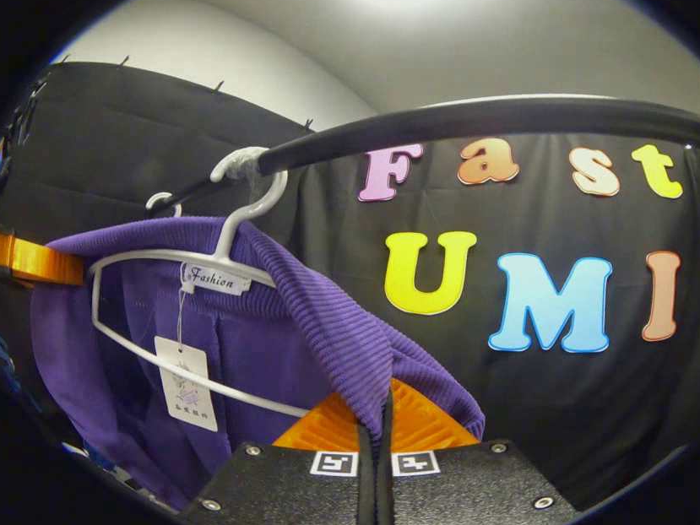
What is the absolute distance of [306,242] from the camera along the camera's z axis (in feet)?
3.726

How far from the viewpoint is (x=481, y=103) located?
8.2cm

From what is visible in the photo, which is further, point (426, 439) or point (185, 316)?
point (185, 316)

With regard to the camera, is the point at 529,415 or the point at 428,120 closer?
the point at 428,120

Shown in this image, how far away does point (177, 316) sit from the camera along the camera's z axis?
16.9cm

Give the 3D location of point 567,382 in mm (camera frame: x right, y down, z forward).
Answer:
(535, 354, 455)

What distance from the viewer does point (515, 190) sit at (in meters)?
0.712

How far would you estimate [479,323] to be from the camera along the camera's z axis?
2.181 ft

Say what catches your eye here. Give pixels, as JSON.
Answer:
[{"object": "white hanger", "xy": [196, 377]}]

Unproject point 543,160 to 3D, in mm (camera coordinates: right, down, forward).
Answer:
(633, -385, 672)

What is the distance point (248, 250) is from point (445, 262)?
2.380 ft

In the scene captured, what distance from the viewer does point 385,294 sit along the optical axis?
0.910 m

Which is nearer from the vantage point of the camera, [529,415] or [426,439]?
[426,439]

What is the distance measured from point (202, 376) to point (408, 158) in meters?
1.088

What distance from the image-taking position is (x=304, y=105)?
1.586m

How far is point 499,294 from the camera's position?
657 mm

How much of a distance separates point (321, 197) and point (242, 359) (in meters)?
1.095

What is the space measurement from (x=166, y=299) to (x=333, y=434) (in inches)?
6.54
